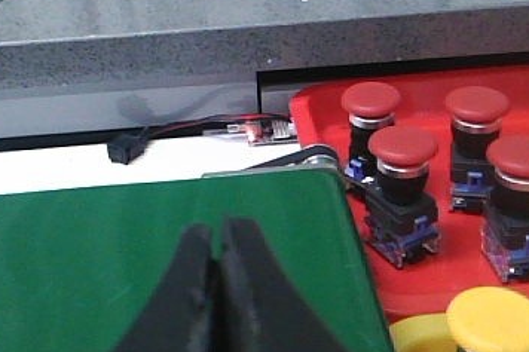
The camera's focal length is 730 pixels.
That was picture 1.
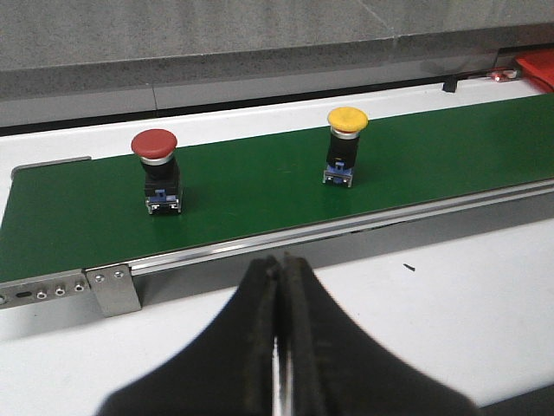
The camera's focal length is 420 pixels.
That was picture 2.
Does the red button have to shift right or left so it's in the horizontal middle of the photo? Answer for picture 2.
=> Right
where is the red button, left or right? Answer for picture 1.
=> Right
